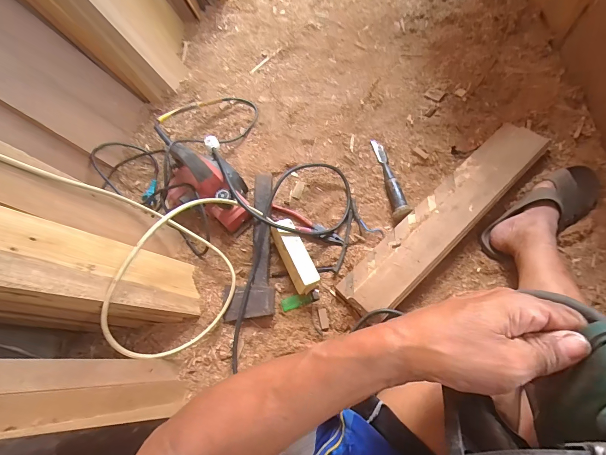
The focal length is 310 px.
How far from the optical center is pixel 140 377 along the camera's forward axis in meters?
0.52

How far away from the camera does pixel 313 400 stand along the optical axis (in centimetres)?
24.7

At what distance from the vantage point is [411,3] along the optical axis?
3.715 ft

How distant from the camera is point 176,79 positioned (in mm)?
950

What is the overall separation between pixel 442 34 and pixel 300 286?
993mm

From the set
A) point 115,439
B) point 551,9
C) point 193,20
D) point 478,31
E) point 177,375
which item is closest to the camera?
point 115,439

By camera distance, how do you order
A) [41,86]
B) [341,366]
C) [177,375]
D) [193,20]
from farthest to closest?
[193,20]
[41,86]
[177,375]
[341,366]

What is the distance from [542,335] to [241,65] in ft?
3.51

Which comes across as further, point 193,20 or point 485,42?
point 193,20

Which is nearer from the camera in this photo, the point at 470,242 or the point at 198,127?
the point at 470,242

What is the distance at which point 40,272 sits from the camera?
0.44m

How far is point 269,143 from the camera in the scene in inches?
34.22

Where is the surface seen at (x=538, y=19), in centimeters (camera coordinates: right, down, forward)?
(70.2, -61.8, 92.7)

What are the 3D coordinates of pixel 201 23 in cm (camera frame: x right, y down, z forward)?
(-37.3, -74.9, 114.2)

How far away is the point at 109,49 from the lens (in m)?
0.84

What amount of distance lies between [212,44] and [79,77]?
0.42 metres

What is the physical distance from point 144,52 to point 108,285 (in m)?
0.68

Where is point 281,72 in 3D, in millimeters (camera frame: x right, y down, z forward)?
(-69, -490, 985)

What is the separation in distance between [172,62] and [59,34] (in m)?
0.28

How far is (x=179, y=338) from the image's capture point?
643 mm

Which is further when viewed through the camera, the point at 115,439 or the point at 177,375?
the point at 177,375

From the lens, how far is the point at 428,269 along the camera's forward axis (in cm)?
65.1

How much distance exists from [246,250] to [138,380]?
0.33 meters
